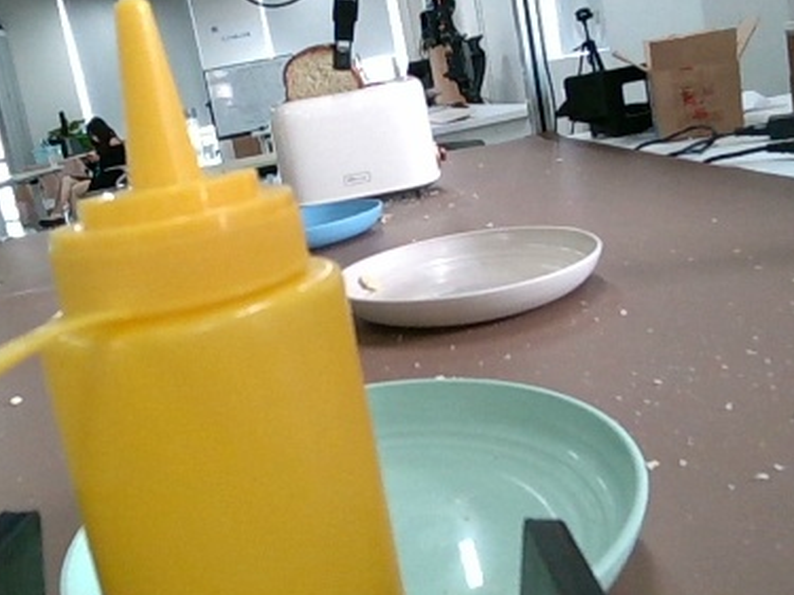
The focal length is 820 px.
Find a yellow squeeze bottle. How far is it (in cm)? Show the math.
Location: (214, 418)
Edge pixels: (57, 412), (356, 352)
Apparent span = √((356 - 57)² + (412 - 352)²) = 305 px
True span ≈ 4.3 cm
Depth = focal length · true span / apparent span = 820 · 4.3 / 305 = 11.6 cm
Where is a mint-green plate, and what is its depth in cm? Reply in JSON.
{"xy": [481, 456], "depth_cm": 33.1}
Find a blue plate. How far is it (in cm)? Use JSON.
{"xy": [322, 233], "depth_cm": 89.1}
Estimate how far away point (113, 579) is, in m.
0.118
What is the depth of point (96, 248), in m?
0.109
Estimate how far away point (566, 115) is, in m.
1.562
